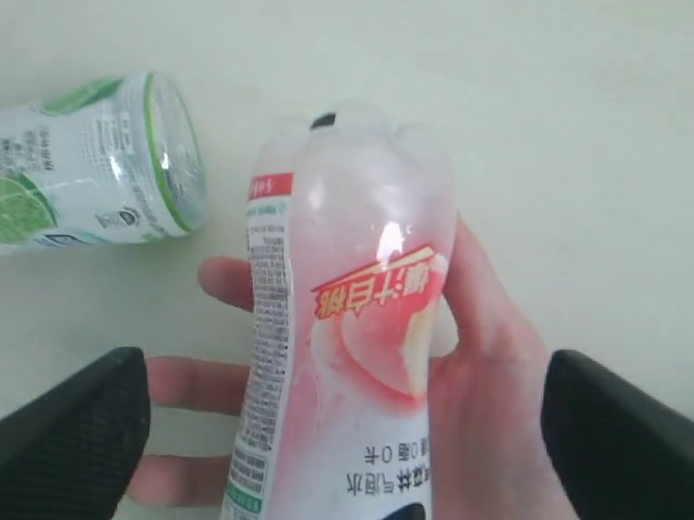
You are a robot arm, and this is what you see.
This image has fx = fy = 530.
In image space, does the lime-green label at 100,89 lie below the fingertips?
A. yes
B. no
B
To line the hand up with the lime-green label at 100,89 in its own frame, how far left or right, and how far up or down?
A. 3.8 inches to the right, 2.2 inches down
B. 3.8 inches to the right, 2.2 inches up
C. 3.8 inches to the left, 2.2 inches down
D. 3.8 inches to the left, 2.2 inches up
D
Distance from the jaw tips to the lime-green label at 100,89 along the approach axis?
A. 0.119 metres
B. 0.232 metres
A
